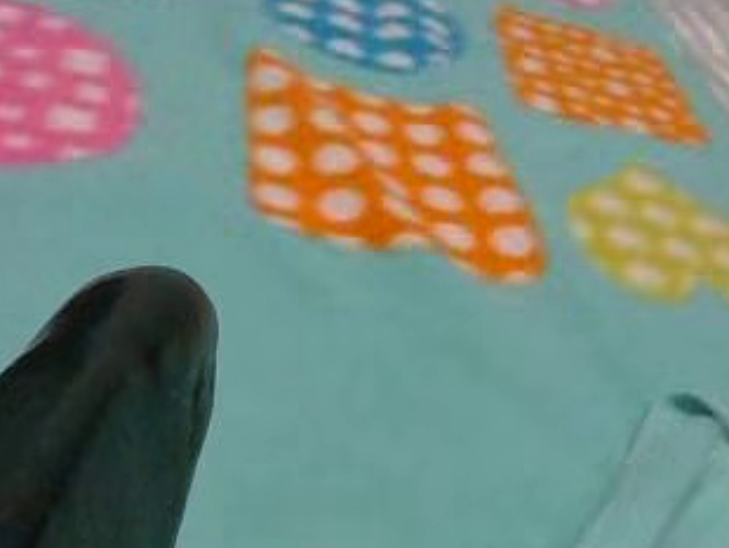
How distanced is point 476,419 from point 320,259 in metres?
0.089

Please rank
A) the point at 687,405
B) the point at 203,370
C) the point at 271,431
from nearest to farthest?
1. the point at 203,370
2. the point at 271,431
3. the point at 687,405

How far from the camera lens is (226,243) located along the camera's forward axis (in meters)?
0.368

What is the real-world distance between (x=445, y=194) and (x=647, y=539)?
0.621ft

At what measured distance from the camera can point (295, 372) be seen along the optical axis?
0.326 meters

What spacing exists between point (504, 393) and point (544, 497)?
0.150 feet

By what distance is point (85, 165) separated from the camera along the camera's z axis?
37.8cm

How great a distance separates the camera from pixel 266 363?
0.326 metres

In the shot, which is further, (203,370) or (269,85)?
(269,85)

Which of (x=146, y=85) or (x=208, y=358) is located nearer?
(x=208, y=358)

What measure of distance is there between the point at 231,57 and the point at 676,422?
27.1 cm

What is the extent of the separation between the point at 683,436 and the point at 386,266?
13.1 cm

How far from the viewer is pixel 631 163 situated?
0.524m

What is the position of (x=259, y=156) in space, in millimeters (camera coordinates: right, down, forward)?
(-44, -50, 419)

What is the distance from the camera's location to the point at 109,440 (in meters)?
0.074

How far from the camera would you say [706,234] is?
48.7cm

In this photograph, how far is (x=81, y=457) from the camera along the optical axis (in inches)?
2.73

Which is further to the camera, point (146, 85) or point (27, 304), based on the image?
point (146, 85)

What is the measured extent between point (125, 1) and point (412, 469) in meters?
0.297

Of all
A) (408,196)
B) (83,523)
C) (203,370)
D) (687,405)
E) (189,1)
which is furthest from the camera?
(189,1)

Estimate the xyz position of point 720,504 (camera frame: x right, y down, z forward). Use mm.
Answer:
(127, 82, 332)

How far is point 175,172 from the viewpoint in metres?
0.392

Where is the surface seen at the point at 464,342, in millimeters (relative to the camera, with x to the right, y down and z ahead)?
(38, 26, 362)
